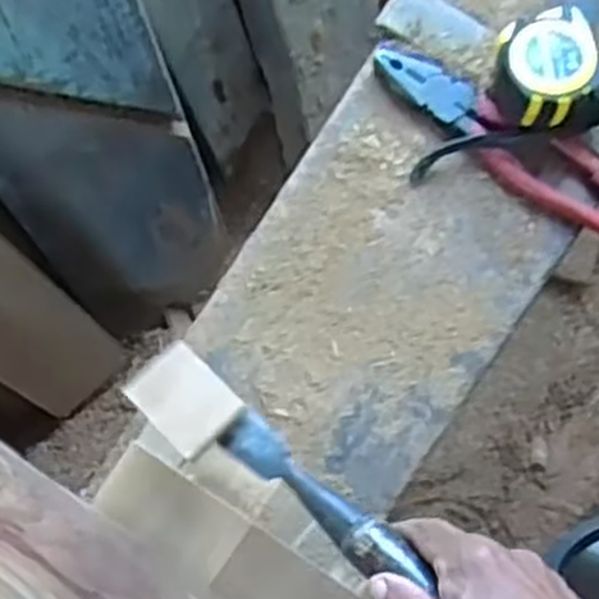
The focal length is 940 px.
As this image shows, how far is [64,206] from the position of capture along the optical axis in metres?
0.952

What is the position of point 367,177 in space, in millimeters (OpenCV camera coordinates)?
(45, -81, 680)

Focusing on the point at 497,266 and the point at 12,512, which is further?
the point at 497,266

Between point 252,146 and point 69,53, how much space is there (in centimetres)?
38.7

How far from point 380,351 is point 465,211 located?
110mm

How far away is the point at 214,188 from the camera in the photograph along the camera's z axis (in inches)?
44.85

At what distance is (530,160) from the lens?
2.242 feet

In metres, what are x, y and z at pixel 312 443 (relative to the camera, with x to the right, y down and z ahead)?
(0.009, 0.099, 0.642)

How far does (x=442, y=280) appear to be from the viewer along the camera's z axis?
665 mm

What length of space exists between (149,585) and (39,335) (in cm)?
47.1

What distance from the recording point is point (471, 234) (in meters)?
0.669

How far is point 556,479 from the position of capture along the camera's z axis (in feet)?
3.975

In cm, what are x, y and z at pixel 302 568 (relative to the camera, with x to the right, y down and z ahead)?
(0.3, 17.3, 59.1)

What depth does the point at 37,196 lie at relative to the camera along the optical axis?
92.0 cm

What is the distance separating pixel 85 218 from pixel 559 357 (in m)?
0.620

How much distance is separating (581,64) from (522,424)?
64.9 centimetres

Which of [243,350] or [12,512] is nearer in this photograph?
[12,512]

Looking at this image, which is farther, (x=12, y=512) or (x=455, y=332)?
(x=455, y=332)

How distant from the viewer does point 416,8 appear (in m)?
0.694

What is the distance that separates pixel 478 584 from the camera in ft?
1.459

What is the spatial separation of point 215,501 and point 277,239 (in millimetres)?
189
